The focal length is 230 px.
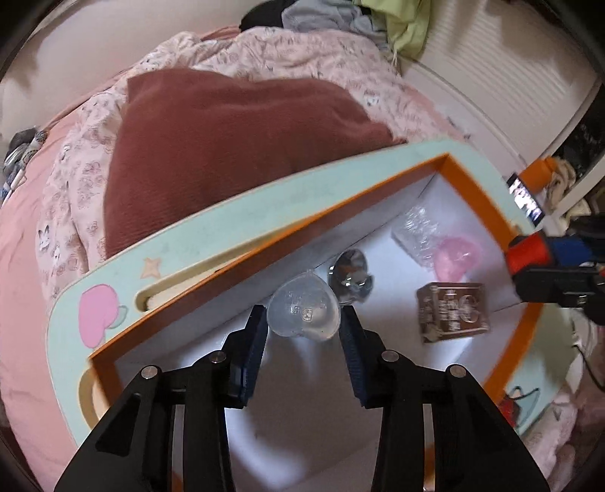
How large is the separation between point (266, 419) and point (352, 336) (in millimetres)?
83

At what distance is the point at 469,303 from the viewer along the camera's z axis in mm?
129

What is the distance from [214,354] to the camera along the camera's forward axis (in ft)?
0.254

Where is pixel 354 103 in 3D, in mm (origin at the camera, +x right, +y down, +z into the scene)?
(68, -192, 247)

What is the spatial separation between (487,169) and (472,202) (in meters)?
0.194

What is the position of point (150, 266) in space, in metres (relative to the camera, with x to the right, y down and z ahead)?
(-0.115, 0.010, 0.152)

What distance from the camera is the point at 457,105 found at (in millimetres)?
522

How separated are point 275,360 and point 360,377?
72 mm

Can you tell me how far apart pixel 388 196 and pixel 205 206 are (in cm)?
13.6

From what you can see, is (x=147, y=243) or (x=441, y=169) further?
(x=147, y=243)

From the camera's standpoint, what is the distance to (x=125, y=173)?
161 mm

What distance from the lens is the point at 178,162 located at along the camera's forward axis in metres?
0.161

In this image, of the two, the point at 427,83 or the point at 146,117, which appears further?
the point at 427,83

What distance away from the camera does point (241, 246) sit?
16.2cm

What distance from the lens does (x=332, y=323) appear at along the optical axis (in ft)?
0.386

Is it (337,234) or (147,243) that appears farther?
(147,243)

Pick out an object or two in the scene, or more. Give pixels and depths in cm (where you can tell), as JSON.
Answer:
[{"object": "clear plastic shell", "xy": [303, 309]}, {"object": "brown carton", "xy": [452, 312], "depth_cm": 12.6}]

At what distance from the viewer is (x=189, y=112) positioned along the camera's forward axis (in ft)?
0.541
